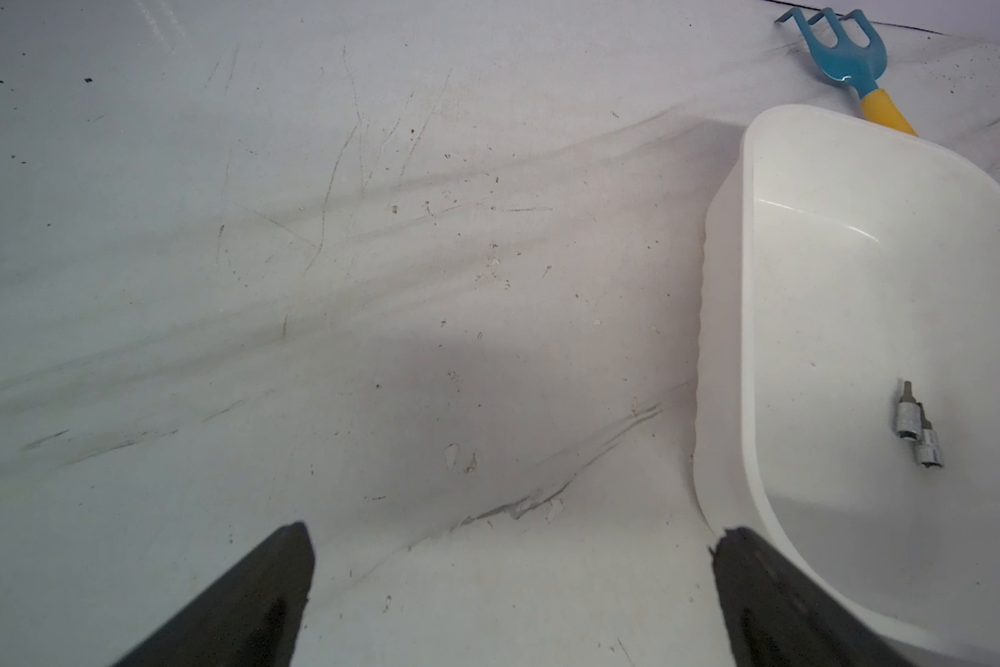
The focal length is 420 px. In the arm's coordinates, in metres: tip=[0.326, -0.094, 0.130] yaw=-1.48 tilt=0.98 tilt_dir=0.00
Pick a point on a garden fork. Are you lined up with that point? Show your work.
Garden fork: pixel (853, 64)
Going straight down, the gripper lands at: (489, 556)
Error right in the picture ~ 0.288 m
Error up in the picture ~ 0.333 m
Picture right, in the arm's axes = (cos(yaw), sin(yaw)) = (cos(-1.48), sin(-1.48)) = (0.091, -0.996)
Picture up, in the arm's axes = (-sin(yaw), cos(yaw)) = (0.996, 0.091)
Move = error right * picture right + error up * picture up = 0.288 * (0.091, -0.996) + 0.333 * (0.996, 0.091) = (0.358, -0.257) m
Target = tip + move = (0.326, -0.094) + (0.358, -0.257) = (0.684, -0.351) m
Length of the move = sqrt(0.358**2 + (-0.257)**2) = 0.441 m
Lined up (within 0.02 m)? 0.441 >= 0.02, so no
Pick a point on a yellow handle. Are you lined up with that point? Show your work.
Yellow handle: pixel (878, 106)
Going straight down, the gripper lands at: (489, 556)
Error right in the picture ~ 0.296 m
Error up in the picture ~ 0.290 m
Picture right, in the arm's axes = (cos(yaw), sin(yaw)) = (cos(-1.48), sin(-1.48)) = (0.091, -0.996)
Picture up, in the arm's axes = (-sin(yaw), cos(yaw)) = (0.996, 0.091)
Move = error right * picture right + error up * picture up = 0.296 * (0.091, -0.996) + 0.290 * (0.996, 0.091) = (0.316, -0.268) m
Target = tip + move = (0.326, -0.094) + (0.316, -0.268) = (0.642, -0.362) m
Length of the move = sqrt(0.316**2 + (-0.268)**2) = 0.414 m
Lined up (within 0.02 m)? 0.414 >= 0.02, so no
